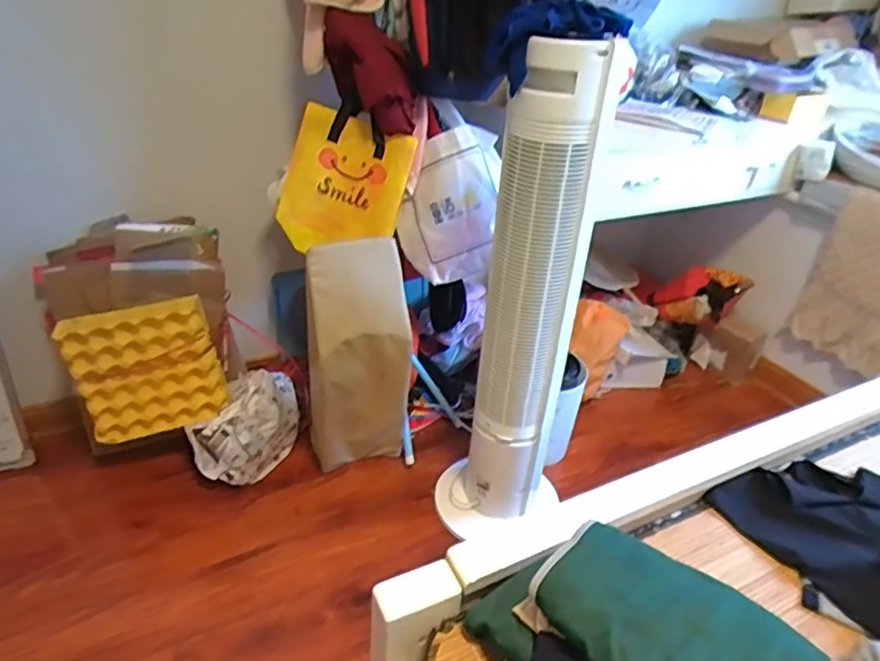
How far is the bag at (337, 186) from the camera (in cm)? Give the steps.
Edge pixels: (335, 110), (296, 251)
Physical size ≈ 30.8 cm
Size in the image = √((335 - 296)² + (251 - 110)²) = 146 px
Focal length ≈ 590 px
Distance from the camera = focal length · physical size / size in the image = 590 · 30.8 / 146 = 124.5 cm
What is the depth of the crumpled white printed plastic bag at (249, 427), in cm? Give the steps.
Edge pixels: (291, 379), (200, 474)
Physical size ≈ 32.7 cm
Size in the image = √((291 - 200)² + (474 - 379)²) = 132 px
Distance from the camera = focal length · physical size / size in the image = 590 · 32.7 / 132 = 146.2 cm
